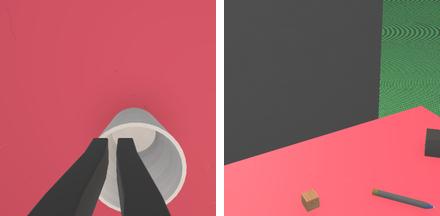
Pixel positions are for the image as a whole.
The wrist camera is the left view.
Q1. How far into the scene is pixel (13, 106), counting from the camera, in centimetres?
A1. 26.9 centimetres

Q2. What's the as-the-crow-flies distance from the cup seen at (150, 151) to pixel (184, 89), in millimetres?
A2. 73 millimetres

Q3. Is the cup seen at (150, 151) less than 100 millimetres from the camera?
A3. no

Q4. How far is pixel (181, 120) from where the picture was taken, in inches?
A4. 10.1 inches

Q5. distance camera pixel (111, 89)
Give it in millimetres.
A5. 255 millimetres

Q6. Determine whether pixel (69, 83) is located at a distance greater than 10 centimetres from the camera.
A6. yes

